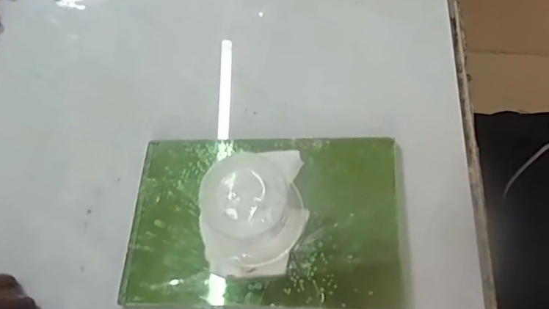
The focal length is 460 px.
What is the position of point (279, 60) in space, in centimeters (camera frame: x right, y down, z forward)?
(0.2, -4.2, 20.6)

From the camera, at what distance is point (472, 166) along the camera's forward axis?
190mm

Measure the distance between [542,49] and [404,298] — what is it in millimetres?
1369

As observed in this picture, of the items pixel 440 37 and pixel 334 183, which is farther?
pixel 440 37

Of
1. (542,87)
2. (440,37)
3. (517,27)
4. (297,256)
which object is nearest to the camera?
(297,256)

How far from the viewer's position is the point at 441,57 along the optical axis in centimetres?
20.6

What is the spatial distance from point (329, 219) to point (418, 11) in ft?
0.362

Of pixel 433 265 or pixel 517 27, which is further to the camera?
pixel 517 27

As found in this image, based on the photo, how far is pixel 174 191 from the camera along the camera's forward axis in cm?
18.1

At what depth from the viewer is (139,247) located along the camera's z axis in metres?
0.175

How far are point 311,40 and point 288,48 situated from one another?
0.011 m

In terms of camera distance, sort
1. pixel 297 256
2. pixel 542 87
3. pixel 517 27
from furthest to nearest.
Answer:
pixel 517 27 > pixel 542 87 > pixel 297 256

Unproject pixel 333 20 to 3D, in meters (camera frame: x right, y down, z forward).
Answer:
(0.028, -0.063, 0.212)

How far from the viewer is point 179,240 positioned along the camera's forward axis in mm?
175

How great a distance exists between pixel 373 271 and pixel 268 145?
6.4cm

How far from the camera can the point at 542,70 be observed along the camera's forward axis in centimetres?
98.1

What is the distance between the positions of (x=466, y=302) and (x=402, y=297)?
26 millimetres

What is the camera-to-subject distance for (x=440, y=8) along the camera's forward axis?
0.695 ft

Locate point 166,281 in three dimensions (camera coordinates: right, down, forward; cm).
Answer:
(-4.0, 4.7, 17.0)

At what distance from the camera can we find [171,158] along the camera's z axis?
0.185 meters

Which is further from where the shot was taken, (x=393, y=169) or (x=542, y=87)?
(x=542, y=87)

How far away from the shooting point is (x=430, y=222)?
0.178 meters

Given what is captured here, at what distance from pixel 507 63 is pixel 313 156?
38.95 inches
